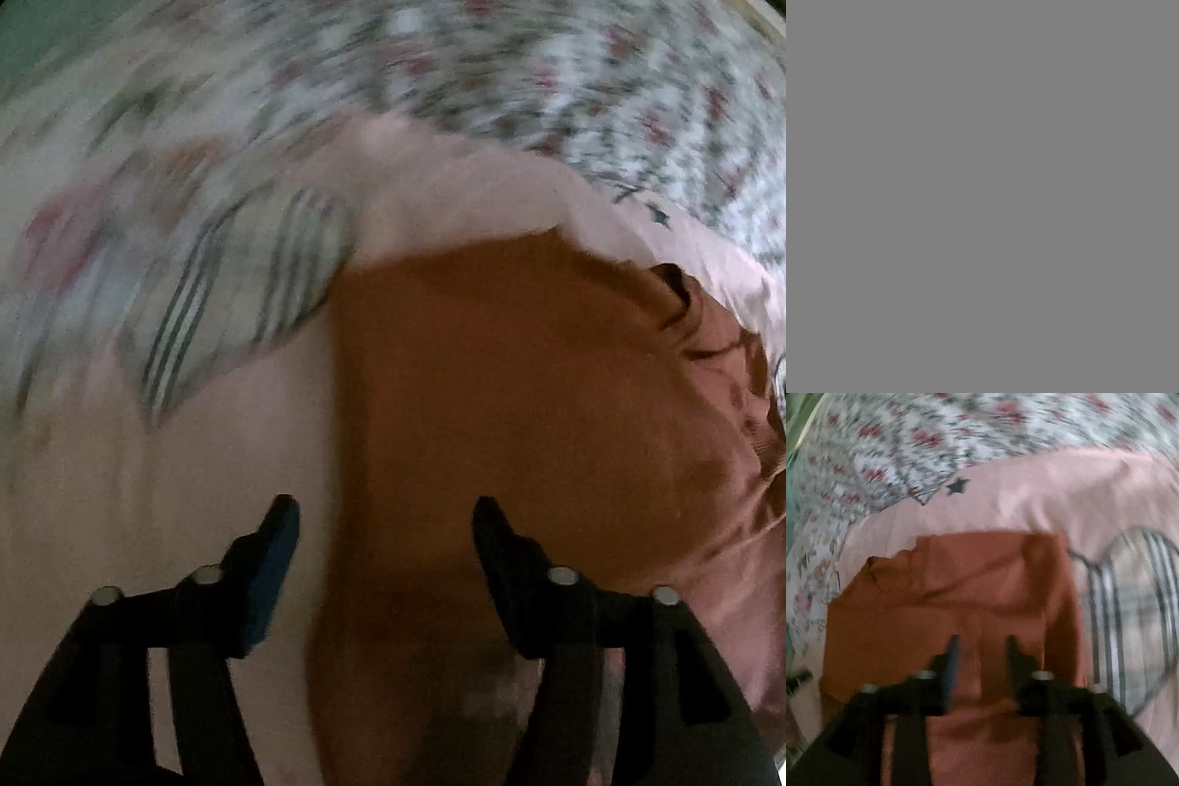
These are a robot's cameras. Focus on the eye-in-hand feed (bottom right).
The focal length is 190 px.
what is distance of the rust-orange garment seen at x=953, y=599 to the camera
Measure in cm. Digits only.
20.2
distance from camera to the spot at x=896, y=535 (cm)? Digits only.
30.1
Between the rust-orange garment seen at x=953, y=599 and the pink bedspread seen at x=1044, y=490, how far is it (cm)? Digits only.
17.9
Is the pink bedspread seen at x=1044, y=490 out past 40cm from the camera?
No.
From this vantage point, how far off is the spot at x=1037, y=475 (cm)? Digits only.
21.6
